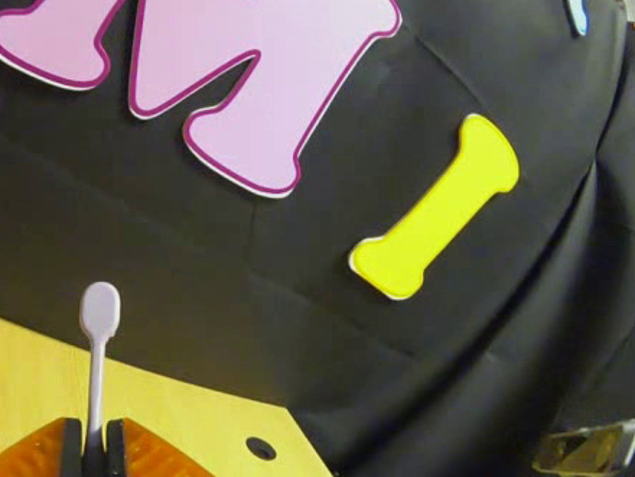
The depth of point <78, 401> is 43 cm.
In the depth comparison of point <302, 216> and point <449, 243>, the closer one is point <302, 216>.
Between point <375, 385> and point <196, 29>, the lens is nearest to point <196, 29>.
